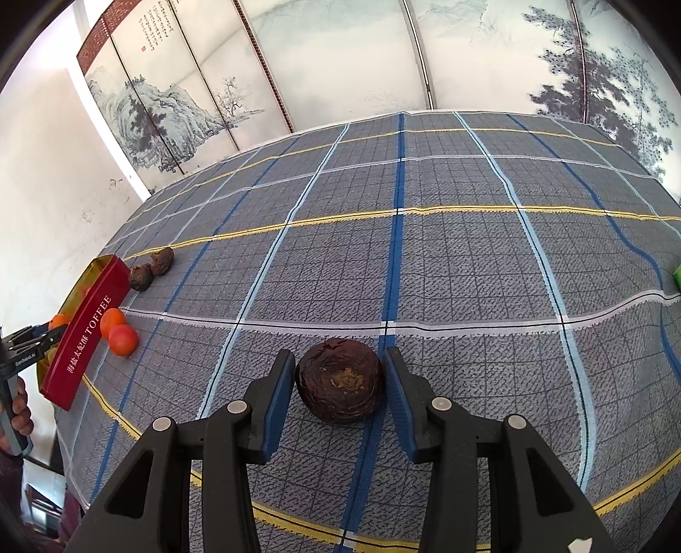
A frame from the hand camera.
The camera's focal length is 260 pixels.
### So how far away from us is the dark brown wrinkled fruit at (339, 381) in this picture? Tell me briefly.
Depth: 0.103 m.

### Camera-to-pixel (522, 147) range? Tell me briefly.
0.232 m or so.

### Which of the two, pixel (261, 190) or pixel (207, 312), is further from the camera? Tell me briefly.
That would be pixel (261, 190).

### How far is pixel (228, 280) away from the dark brown wrinkled fruit at (339, 381)? Tell me briefly.
They're about 0.151 m apart.

### What distance separates pixel (228, 280) from the camera? Tell me briefly.
That's 0.211 m.

### How far back from the lens is pixel (358, 260)? Tell me briefly.
That's 0.179 m.

### Which one's further back, pixel (421, 325) or pixel (504, 146)? Tell me briefly.
Pixel (504, 146) sits farther back.

